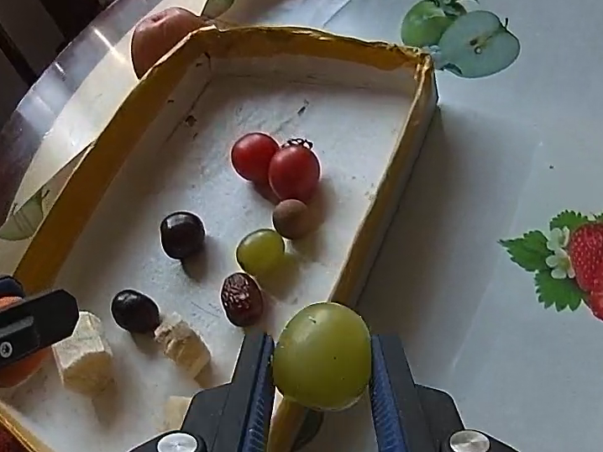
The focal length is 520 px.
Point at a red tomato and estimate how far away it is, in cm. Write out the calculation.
Position in the image: (292, 176)
Edges: (291, 198), (298, 140)
Span in pixels = sqrt((298 - 291)**2 + (198 - 140)**2) = 58 px
Actual span ~ 3.3 cm
Distance = focal length * actual span / span in pixels = 520 * 3.3 / 58 = 29.6 cm
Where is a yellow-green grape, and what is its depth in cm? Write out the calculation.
Position in the image: (259, 251)
Edges: (243, 269), (278, 233)
Span in pixels = sqrt((278 - 243)**2 + (269 - 233)**2) = 50 px
Actual span ~ 2.7 cm
Distance = focal length * actual span / span in pixels = 520 * 2.7 / 50 = 28.1 cm
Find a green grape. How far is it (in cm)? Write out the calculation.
Position in the image: (320, 361)
Edges: (322, 302), (322, 409)
Span in pixels = 409 - 302 = 107 px
Actual span ~ 2.5 cm
Distance = focal length * actual span / span in pixels = 520 * 2.5 / 107 = 12.1 cm
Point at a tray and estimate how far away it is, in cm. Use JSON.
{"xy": [362, 99], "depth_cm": 33.8}
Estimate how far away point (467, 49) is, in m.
0.337
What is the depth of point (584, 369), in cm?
20.8
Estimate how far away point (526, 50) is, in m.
0.319
